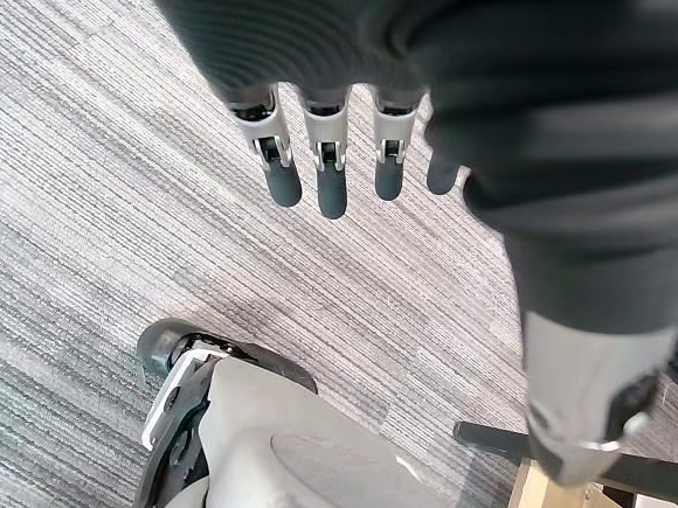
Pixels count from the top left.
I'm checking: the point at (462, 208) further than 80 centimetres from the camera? no
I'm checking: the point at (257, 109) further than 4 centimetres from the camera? yes
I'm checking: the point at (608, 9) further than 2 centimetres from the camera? yes
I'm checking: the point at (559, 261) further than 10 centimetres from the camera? no
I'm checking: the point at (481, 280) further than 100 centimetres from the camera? no
